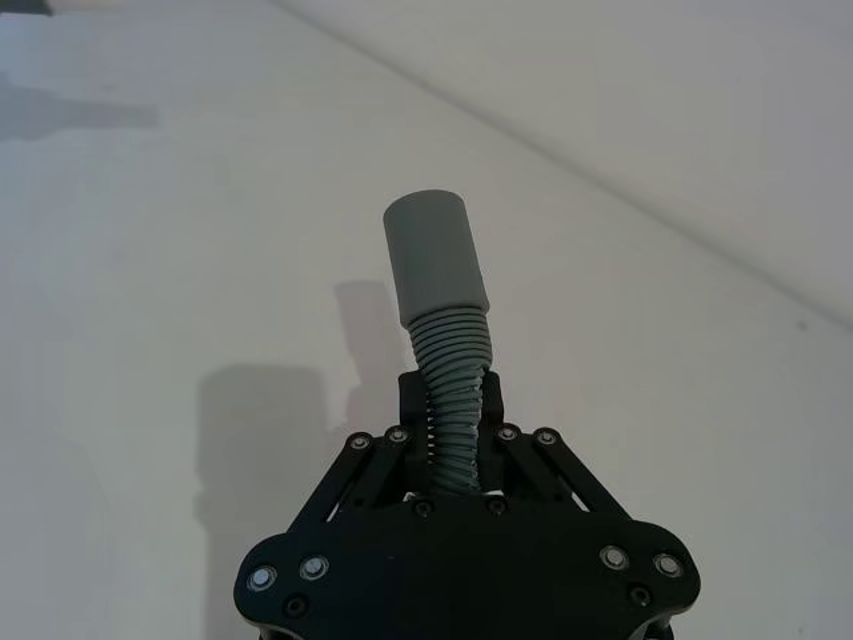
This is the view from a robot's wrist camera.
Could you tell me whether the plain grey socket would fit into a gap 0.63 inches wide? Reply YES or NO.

NO

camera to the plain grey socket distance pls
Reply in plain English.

The distance between the lens and the plain grey socket is 6.8 inches.

